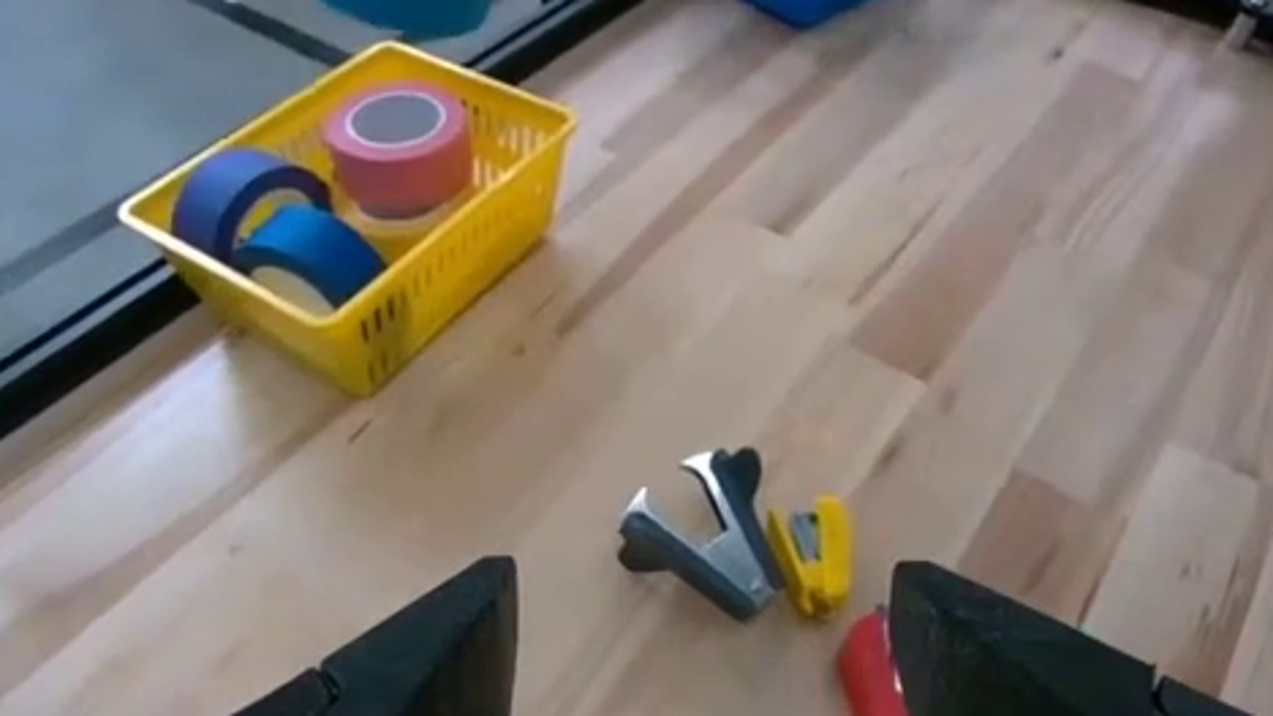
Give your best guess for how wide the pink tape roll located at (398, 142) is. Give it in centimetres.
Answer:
I'd estimate 5.7 centimetres.
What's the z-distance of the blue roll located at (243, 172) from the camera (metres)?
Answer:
Estimated at 0.335 metres.
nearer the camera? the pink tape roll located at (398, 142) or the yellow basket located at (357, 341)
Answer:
It looks like the yellow basket is nearer.
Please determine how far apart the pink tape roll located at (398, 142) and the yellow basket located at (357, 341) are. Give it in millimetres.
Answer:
Best guess: 102 millimetres.
